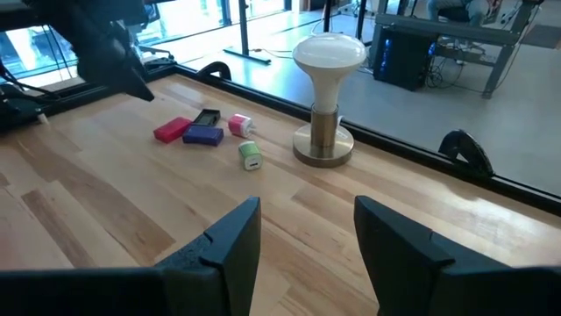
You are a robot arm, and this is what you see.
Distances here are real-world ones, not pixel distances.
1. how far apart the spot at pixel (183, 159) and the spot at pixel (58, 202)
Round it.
0.17 m
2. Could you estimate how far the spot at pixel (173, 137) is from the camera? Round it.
0.49 m
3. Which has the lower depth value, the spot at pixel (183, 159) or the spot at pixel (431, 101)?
The spot at pixel (183, 159)
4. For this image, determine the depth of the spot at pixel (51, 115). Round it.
0.56 m
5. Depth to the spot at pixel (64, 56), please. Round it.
2.69 m
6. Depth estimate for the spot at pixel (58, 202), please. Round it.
0.37 m
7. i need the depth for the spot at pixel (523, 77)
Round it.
3.00 m
